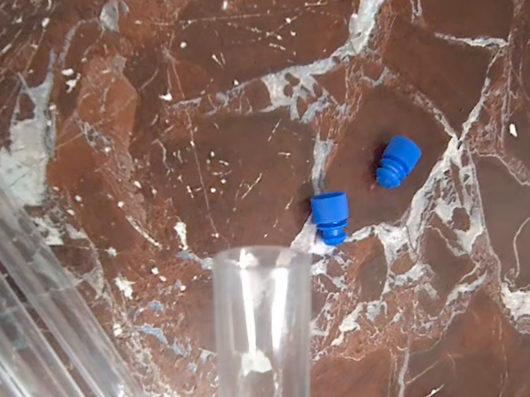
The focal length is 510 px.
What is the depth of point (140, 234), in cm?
18.9
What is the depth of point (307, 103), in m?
0.224
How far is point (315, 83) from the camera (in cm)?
22.7
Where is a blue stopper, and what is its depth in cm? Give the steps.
Location: (399, 157)
Opposite edges: (381, 185), (410, 141)
Span in the image = sqrt((410 - 381)**2 + (185 - 141)**2) = 53 px
Actual span ~ 2.3 cm
Distance from the camera = focal length * actual span / span in the image = 510 * 2.3 / 53 = 22.1 cm
